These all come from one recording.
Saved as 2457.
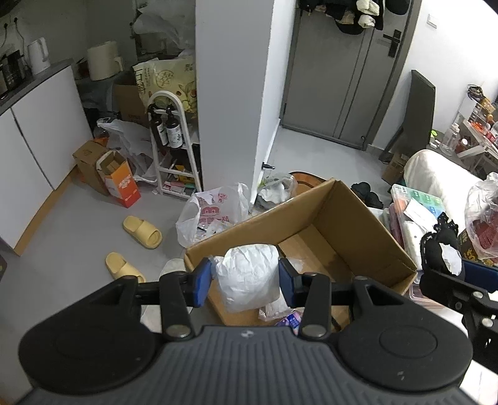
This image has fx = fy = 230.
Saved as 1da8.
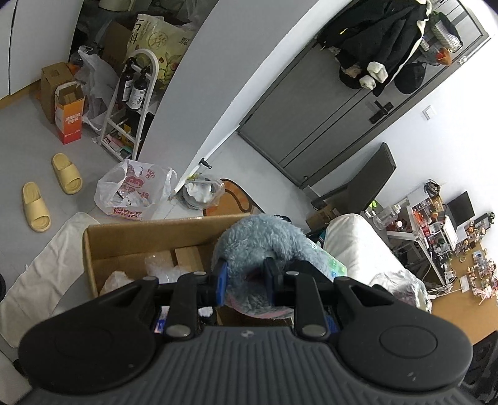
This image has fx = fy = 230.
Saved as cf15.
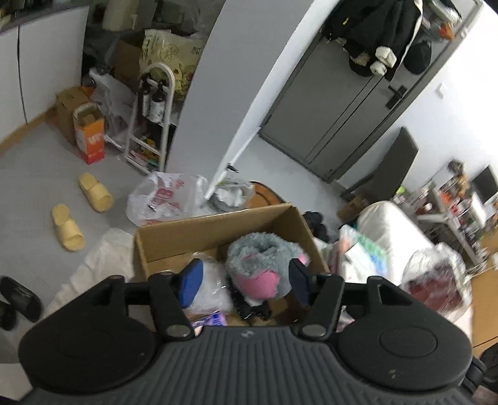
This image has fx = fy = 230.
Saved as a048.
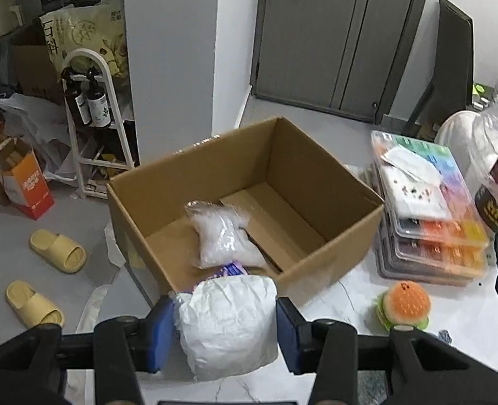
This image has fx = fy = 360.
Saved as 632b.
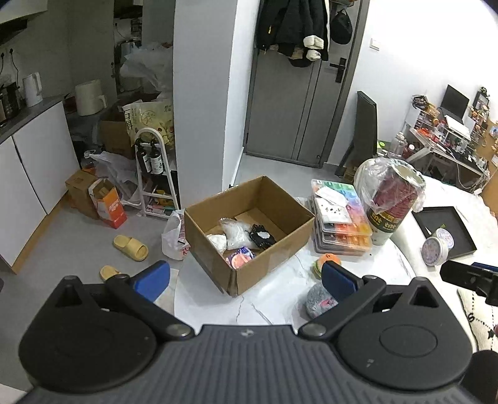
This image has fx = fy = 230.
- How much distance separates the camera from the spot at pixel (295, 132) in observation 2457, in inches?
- I'd say 68 inches.
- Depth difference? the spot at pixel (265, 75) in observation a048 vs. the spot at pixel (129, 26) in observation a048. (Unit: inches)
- It's 41 inches deeper.
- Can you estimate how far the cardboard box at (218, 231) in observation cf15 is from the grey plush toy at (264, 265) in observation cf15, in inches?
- Just about 3 inches.
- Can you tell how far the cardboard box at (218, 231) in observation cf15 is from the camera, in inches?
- 11 inches.
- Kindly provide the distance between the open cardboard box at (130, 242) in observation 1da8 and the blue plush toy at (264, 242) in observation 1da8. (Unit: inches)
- I'd say 6 inches.
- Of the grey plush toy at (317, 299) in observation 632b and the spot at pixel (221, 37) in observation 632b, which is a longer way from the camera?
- The spot at pixel (221, 37) in observation 632b, by depth.
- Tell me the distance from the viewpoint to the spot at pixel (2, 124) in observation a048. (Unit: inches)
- It's about 49 inches away.
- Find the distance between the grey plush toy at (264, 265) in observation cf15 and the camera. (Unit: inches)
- Somewhere near 10 inches.
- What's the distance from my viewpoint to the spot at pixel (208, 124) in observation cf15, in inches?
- The camera is 34 inches from the spot at pixel (208, 124) in observation cf15.
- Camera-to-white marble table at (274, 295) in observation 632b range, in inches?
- 16 inches or so.
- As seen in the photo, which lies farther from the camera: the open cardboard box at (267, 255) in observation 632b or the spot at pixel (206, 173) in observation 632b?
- The more distant is the spot at pixel (206, 173) in observation 632b.
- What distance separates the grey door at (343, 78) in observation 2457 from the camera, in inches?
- 52 inches or so.
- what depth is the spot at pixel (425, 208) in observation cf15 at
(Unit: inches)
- I'd say 53 inches.
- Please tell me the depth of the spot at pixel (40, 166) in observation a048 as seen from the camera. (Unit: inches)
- 46 inches, roughly.
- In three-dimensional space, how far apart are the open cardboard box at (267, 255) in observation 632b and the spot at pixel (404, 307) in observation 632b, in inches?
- Best guess: 12 inches.
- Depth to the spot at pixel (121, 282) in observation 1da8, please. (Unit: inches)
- Around 9 inches.
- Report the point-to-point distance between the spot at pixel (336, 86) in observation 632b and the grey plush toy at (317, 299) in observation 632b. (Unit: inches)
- Approximately 68 inches.
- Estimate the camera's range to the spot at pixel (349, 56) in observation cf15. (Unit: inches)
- Maybe 45 inches.
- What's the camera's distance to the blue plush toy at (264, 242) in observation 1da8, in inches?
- It's about 6 inches away.
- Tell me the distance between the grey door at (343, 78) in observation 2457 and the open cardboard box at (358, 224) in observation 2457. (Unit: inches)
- The distance is about 59 inches.
